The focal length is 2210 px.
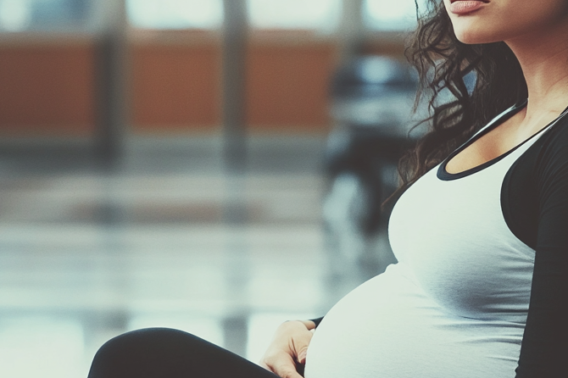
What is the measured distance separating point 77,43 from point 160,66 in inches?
35.1

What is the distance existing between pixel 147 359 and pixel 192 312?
6321 mm

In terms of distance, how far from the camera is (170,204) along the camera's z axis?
1531cm

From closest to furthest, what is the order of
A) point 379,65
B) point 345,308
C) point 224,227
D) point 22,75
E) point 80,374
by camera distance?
point 345,308, point 80,374, point 224,227, point 379,65, point 22,75

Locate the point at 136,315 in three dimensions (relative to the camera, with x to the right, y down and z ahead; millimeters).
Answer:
(-572, 490, 8539)

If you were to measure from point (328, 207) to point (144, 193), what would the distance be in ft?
9.25

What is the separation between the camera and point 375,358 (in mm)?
2385

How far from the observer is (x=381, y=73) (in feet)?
50.8

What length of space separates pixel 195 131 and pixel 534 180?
68.8 ft

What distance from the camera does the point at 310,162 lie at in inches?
844

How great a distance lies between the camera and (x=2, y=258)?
36.6 feet

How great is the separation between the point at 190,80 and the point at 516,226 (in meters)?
20.8

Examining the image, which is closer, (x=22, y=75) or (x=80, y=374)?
(x=80, y=374)

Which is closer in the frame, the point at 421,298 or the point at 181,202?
the point at 421,298

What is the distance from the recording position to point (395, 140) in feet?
34.9

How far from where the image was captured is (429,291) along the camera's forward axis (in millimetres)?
2322

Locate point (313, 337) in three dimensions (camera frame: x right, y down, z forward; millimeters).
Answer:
(36, 183, 2716)

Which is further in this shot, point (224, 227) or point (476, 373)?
point (224, 227)

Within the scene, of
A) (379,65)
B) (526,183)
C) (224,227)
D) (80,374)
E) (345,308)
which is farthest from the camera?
(379,65)

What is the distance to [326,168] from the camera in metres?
12.8

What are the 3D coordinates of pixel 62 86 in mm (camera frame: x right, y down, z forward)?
(-2296, -1067, 22854)

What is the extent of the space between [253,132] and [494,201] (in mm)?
20917

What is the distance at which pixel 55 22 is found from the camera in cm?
2291
